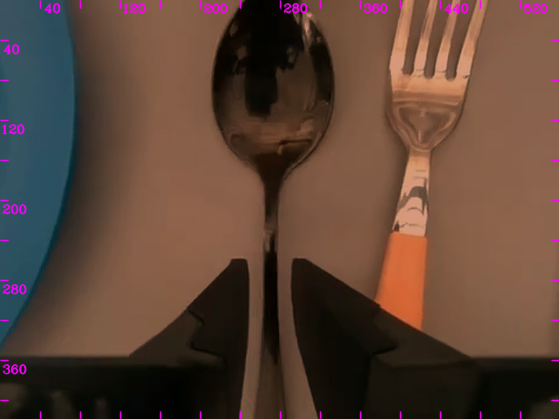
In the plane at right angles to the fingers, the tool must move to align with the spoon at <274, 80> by 0 centimeters left and 5 centimeters up.
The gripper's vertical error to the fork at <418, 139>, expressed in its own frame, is 4 centimeters up.
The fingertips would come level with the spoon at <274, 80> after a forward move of 2 centimeters.
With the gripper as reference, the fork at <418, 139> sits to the right.
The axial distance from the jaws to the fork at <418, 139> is 2 centimeters.
